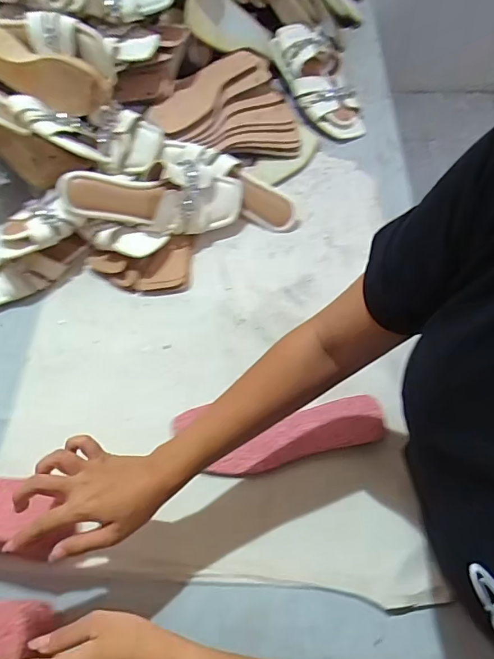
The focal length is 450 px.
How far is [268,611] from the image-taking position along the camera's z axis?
46.1 centimetres

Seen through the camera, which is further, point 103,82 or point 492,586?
point 103,82

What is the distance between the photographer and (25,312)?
2.110ft

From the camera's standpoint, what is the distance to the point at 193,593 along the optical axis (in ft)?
1.540

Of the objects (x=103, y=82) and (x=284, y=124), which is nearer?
(x=103, y=82)

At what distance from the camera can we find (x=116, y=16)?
0.643 m

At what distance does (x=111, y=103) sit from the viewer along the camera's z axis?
69.1 centimetres

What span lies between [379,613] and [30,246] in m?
0.602

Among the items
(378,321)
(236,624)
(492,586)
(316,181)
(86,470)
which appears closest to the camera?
(492,586)

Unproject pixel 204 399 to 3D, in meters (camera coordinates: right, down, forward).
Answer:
(-0.054, 0.090, 0.572)

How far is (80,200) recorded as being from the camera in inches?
24.17

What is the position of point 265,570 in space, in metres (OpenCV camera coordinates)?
(0.020, 0.256, 0.477)

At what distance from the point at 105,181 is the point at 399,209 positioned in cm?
43.8

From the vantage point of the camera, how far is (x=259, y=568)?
478 mm

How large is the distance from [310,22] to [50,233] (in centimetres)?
66.4

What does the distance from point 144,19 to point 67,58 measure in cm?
13.8

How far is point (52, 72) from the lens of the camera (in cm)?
61.6

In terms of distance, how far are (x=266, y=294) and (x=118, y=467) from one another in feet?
1.063

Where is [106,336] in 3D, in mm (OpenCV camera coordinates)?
(-195, 10, 622)

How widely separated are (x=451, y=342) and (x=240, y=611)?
0.366 metres

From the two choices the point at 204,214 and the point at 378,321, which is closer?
the point at 378,321

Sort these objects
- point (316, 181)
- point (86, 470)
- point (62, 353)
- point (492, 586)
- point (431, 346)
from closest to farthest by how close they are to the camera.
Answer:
point (492, 586) < point (431, 346) < point (86, 470) < point (62, 353) < point (316, 181)

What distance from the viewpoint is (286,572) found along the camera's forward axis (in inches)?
18.75
